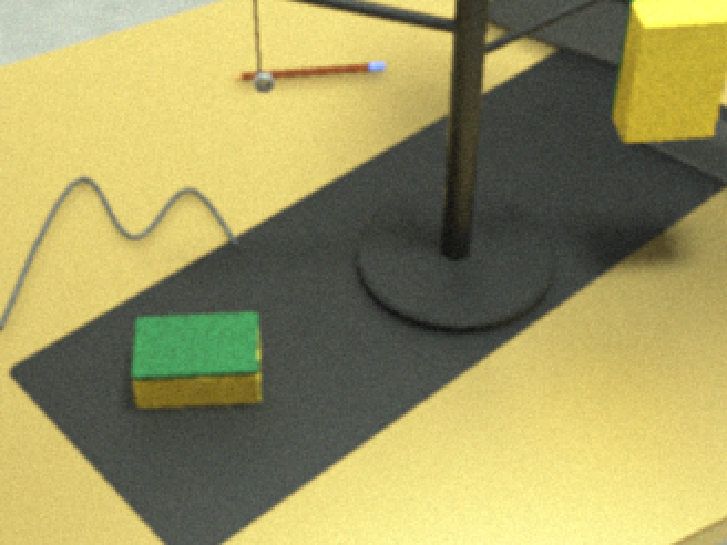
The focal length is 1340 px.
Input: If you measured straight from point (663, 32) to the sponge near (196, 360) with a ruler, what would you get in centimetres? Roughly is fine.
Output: 39
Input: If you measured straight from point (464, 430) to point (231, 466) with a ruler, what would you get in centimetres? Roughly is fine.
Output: 17
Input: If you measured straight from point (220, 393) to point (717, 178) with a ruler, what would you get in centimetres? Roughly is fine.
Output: 47
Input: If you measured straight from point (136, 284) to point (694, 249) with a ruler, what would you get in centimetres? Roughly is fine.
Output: 45
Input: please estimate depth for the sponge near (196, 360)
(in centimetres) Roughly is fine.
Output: 96
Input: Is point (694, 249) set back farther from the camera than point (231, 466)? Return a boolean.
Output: true
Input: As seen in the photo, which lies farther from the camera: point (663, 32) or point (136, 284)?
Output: point (136, 284)
